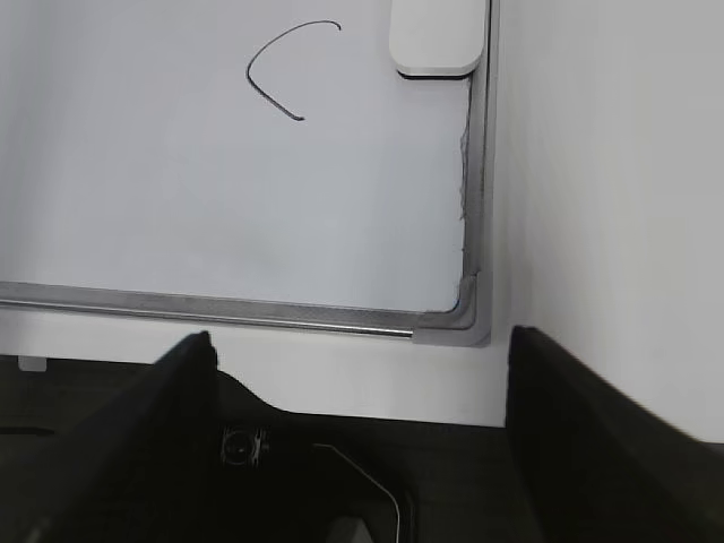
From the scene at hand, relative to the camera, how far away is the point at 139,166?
0.398 meters

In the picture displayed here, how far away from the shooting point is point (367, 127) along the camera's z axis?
0.382m

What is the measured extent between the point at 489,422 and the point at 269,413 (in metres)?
0.138

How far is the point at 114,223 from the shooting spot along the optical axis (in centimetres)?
39.0

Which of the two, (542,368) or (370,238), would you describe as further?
(370,238)

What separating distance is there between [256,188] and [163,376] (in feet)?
0.969

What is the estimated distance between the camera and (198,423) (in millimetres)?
108

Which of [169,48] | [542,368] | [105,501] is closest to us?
[105,501]

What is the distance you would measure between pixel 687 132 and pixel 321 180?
0.783 ft

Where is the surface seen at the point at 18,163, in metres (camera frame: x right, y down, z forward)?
(-0.255, -0.064, 0.413)

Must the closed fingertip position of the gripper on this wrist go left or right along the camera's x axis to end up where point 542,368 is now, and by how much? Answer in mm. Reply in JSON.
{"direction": "right", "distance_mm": 32}

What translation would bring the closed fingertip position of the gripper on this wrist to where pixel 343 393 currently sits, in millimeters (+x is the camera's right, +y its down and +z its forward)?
(-12, 64, 229)

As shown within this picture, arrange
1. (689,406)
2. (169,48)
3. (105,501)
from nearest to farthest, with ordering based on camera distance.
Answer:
(105,501)
(689,406)
(169,48)

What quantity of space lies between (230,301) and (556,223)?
0.712 feet

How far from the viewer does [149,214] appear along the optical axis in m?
0.388

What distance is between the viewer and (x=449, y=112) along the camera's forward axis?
376 millimetres

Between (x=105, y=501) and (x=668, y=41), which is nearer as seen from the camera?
(x=105, y=501)

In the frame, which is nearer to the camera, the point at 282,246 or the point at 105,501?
the point at 105,501

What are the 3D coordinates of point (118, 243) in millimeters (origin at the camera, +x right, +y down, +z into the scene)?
(-170, -5, 386)

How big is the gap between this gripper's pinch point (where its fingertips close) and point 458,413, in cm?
23.7

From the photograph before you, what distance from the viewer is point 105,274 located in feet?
1.252

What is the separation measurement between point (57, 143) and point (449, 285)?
11.97 inches

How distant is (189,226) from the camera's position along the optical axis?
15.04 inches

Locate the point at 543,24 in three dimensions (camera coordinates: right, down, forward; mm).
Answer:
(125, -157, 389)

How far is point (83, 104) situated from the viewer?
0.416m

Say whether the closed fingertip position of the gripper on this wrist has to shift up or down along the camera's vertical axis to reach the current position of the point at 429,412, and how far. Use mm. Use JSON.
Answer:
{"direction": "down", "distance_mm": 74}

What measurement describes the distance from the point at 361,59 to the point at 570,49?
0.471 ft
